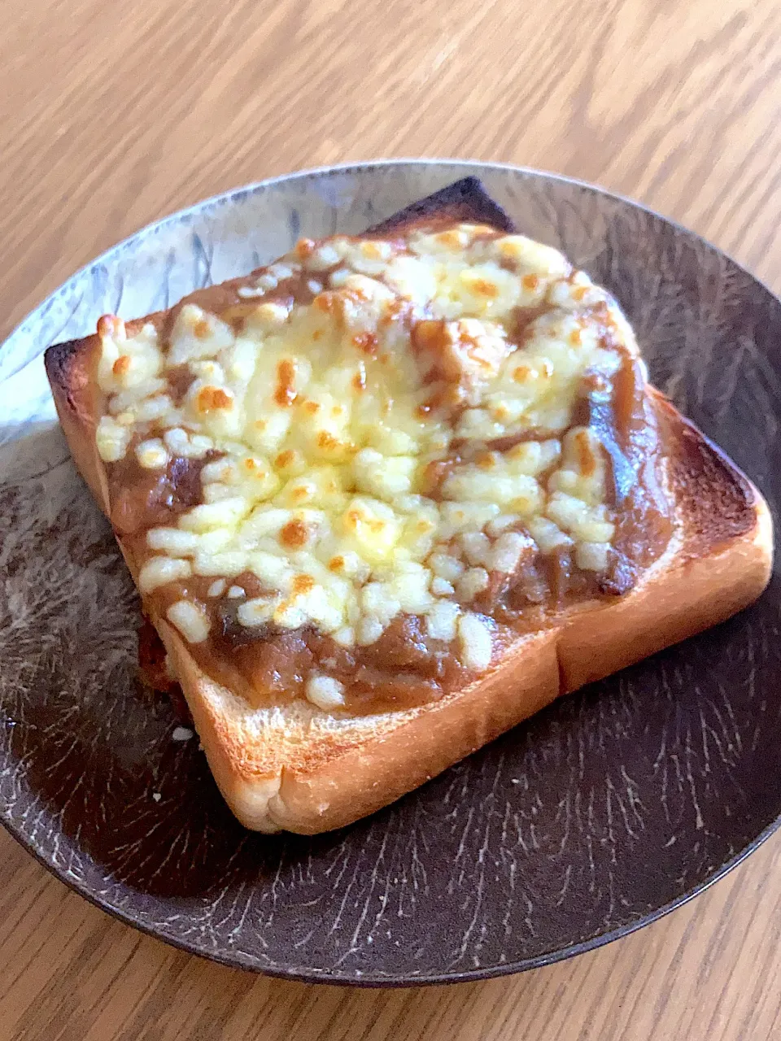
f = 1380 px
- So is the slice of toast at pixel (525, 677) further from the camera than 10 cm, would you say? Write 1 for yes and 0 for no.
= 1
- how far away is the spot at (565, 742) from the camera in this shot
Give it in cm. Just the number.
= 27.3
- I need to know which of the spot at (704, 692) and the spot at (181, 267) is farther from the camera.
= spot at (181, 267)
- Determine the distance from the spot at (565, 742) to the melted cheese topping at pixel (376, 433). Give it in cm. Just the number.
= 7.2
- quick q: the melted cheese topping under 60 cm from the cam? Write 1 for yes and 0 for no.
= 1
- In this image, is the spot at (280, 598) over 20 cm away from the camera? Write 1 for yes and 0 for no.
= 1
